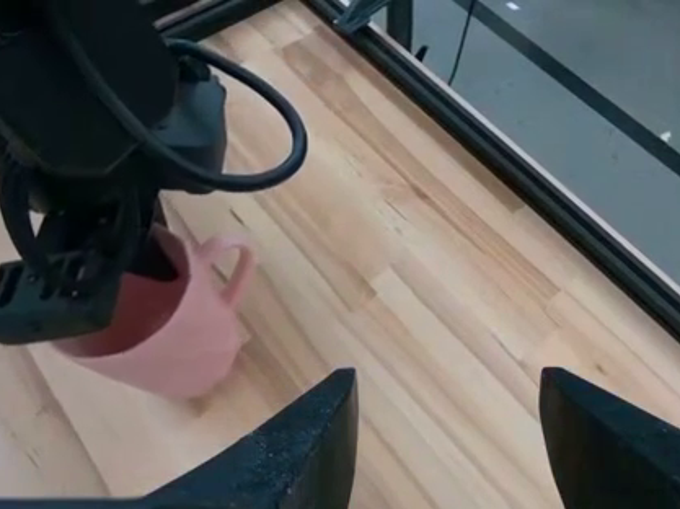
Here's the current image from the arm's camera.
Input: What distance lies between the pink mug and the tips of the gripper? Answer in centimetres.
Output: About 22.1 cm
